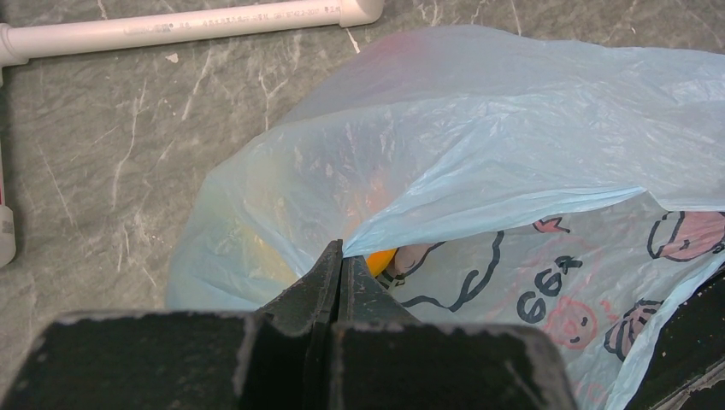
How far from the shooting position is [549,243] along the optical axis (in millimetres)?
282

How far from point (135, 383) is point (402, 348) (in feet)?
0.074

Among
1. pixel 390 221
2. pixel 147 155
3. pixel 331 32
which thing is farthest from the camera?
pixel 331 32

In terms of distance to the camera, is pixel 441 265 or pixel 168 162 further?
pixel 168 162

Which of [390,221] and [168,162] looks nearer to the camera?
[390,221]

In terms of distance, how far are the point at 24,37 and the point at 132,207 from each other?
0.179 m

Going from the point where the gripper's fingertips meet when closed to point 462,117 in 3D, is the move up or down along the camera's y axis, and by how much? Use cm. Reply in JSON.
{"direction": "up", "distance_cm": 5.8}

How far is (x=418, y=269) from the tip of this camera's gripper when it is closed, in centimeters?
17.1

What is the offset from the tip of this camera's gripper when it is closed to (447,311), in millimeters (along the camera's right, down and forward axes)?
(73, 63, 135)

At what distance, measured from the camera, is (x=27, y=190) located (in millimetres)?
319

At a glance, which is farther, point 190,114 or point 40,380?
point 190,114

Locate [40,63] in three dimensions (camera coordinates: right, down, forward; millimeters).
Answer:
(-306, -137, 348)

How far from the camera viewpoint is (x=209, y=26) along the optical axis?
358 mm

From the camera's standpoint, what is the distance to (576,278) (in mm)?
260

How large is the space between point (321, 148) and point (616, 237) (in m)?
0.215

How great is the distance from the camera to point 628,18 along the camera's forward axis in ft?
1.508

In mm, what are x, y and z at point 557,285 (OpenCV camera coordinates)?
(143, 57, 267)

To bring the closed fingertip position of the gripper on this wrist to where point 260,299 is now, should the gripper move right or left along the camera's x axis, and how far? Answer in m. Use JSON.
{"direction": "left", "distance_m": 0.065}

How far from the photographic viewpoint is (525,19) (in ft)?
1.437

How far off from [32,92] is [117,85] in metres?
0.074

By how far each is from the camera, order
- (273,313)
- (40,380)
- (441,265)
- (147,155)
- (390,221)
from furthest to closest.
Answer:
(147,155), (441,265), (390,221), (273,313), (40,380)

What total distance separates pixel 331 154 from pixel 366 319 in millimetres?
122

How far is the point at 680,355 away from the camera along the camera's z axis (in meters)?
0.357

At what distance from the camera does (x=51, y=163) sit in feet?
1.074

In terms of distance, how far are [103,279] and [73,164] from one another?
0.362 ft

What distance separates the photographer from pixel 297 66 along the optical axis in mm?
383

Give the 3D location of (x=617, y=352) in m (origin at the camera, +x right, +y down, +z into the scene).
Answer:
(0.155, 0.088, 0.220)
